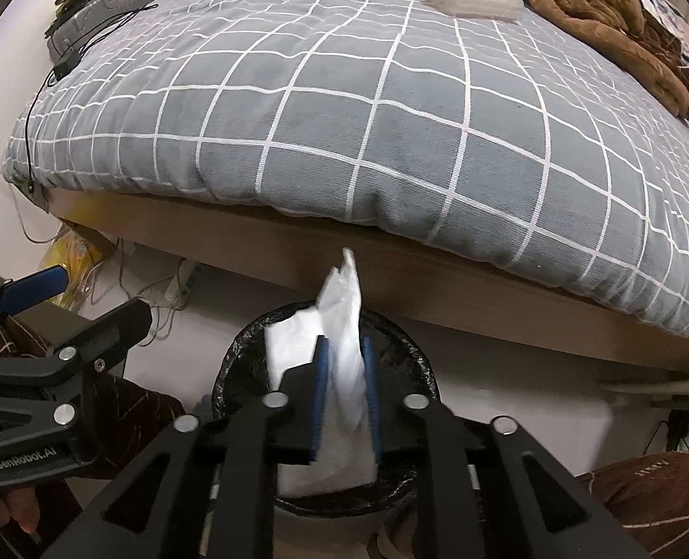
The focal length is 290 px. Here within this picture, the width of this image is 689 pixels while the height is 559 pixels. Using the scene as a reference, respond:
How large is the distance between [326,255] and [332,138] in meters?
0.125

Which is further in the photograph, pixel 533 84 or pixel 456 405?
pixel 456 405

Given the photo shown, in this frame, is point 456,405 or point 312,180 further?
point 456,405

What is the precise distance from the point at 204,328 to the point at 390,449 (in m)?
0.649

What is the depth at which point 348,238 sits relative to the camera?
0.209 m

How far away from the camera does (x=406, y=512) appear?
0.384m

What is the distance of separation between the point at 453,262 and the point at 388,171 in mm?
97

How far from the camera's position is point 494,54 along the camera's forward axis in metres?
0.155

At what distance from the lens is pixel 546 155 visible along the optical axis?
0.388 ft

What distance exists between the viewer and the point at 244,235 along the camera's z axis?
25.2 cm

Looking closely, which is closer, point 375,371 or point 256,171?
point 375,371

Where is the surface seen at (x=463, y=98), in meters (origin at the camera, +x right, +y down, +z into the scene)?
(0.065, -0.099, 0.126)

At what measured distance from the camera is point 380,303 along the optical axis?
33.2 centimetres

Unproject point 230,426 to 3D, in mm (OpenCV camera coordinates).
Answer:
(-30, 39, 66)

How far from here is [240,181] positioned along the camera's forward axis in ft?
0.480

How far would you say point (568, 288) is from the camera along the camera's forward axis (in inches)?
5.84

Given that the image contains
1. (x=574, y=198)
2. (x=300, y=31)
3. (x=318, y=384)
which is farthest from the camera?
(x=300, y=31)

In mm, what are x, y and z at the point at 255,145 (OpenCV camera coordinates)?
(-47, -71, 138)

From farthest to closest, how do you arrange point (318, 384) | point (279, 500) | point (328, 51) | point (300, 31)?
point (279, 500) > point (300, 31) > point (328, 51) > point (318, 384)

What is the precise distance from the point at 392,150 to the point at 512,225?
7.3cm

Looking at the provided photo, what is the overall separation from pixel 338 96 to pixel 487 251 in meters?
0.116

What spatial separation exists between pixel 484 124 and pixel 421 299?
188 millimetres

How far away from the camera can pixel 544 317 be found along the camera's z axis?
0.779ft
